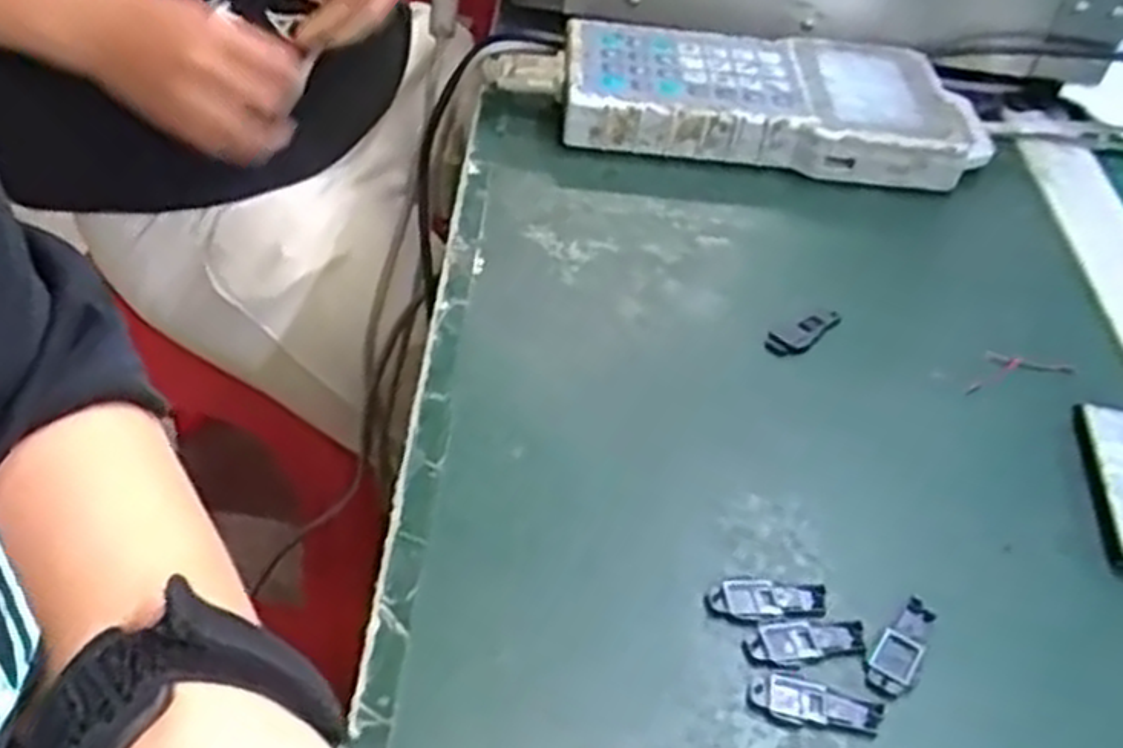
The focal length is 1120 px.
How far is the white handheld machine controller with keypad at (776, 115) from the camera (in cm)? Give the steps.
Endpoints: (565, 96), (991, 139)
Real size ≈ 22.9 cm
Size in the image = √((991 - 565)² + (139 - 96)²) = 428 px
Distance from the camera = focal length × real size / size in the image = 1120 × 22.9 / 428 = 59.9 cm
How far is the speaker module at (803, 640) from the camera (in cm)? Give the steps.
Endpoints: (742, 650), (863, 635)
Real size ≈ 3.9 cm
Size in the image = √((863 - 742)² + (650 - 635)²) = 122 px
Distance from the camera = focal length × real size / size in the image = 1120 × 3.9 / 122 = 35.8 cm
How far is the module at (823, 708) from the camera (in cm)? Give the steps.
Endpoints: (747, 688), (881, 722)
Real size ≈ 4.2 cm
Size in the image = √((881 - 747)² + (722 - 688)²) = 138 px
Distance from the camera = focal length × real size / size in the image = 1120 × 4.2 / 138 = 34.1 cm
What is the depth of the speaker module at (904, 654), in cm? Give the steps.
Endpoints: (923, 602), (877, 693)
Real size ≈ 3.2 cm
Size in the image = √((923 - 877)² + (693 - 602)²) = 102 px
Distance from the camera = focal length × real size / size in the image = 1120 × 3.2 / 102 = 35.1 cm
